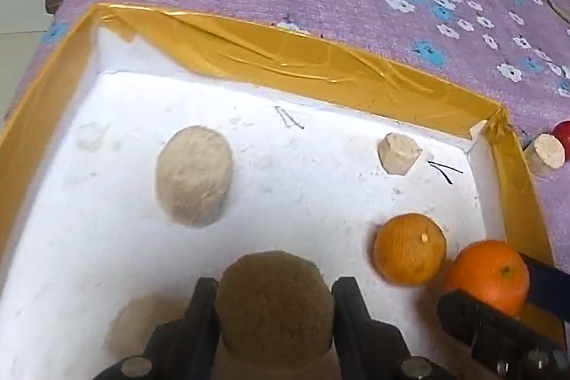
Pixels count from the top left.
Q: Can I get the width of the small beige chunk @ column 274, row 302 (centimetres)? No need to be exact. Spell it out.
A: Three centimetres.
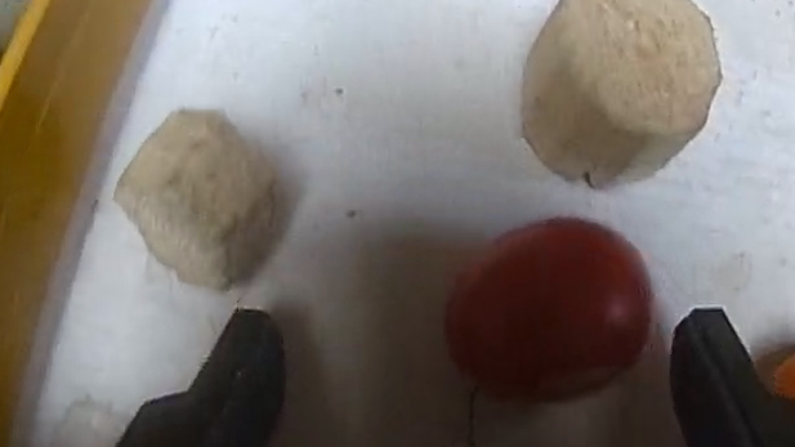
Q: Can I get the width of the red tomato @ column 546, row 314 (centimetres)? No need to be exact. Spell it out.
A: Three centimetres.
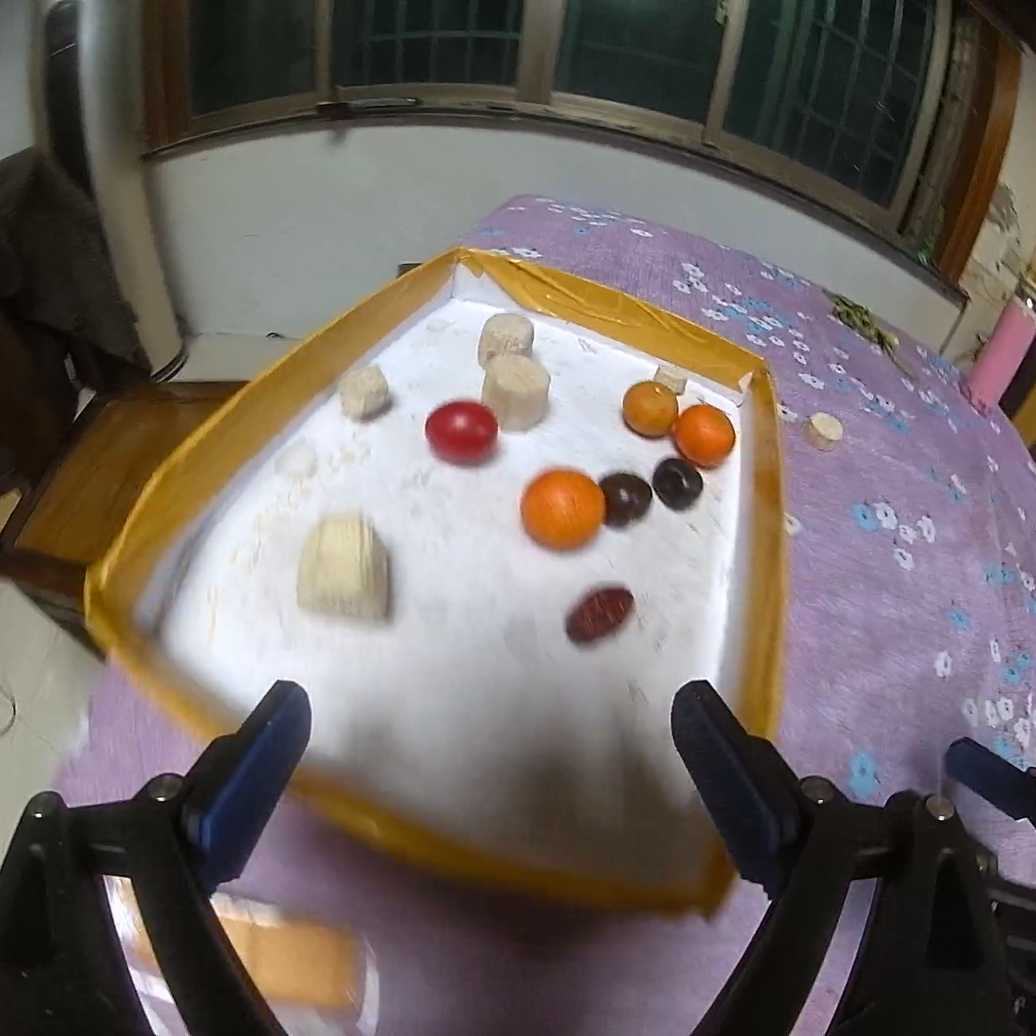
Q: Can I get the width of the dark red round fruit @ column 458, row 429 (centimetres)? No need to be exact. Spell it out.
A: Three centimetres.
